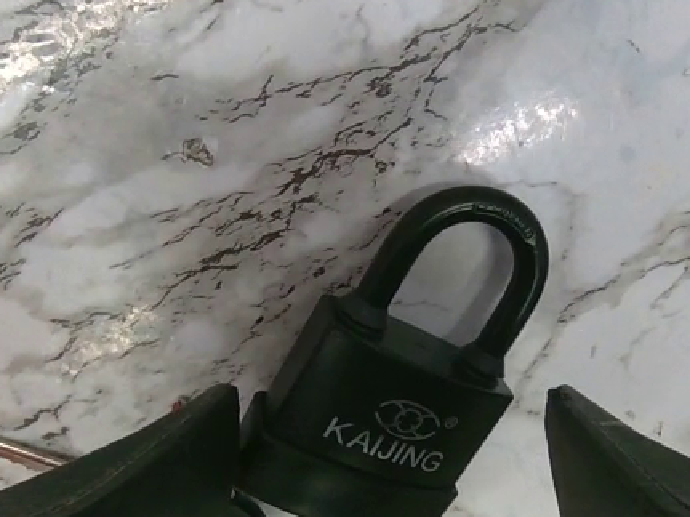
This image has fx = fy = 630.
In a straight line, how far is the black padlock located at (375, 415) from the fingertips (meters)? about 0.007 meters
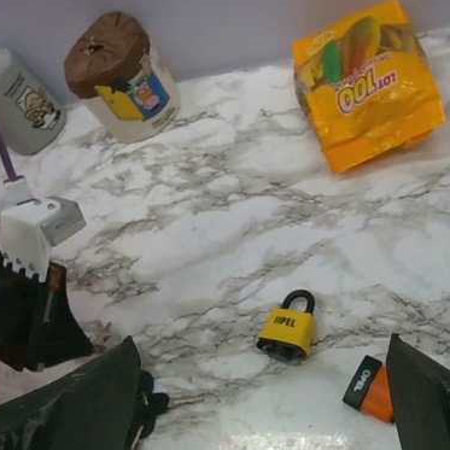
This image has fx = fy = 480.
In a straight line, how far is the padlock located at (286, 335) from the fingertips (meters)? about 0.283 meters
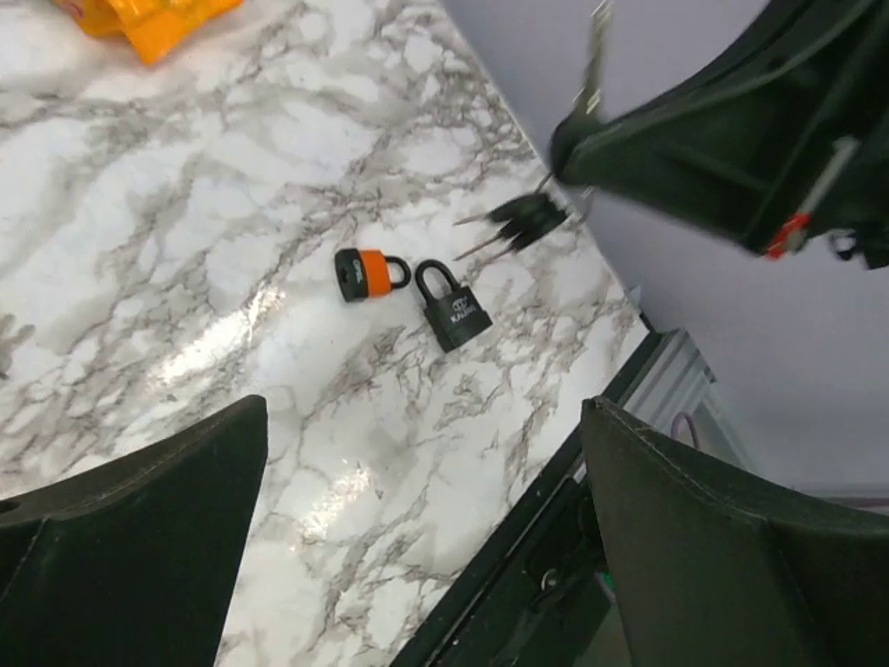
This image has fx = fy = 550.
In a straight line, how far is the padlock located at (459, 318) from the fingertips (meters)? about 0.373 meters
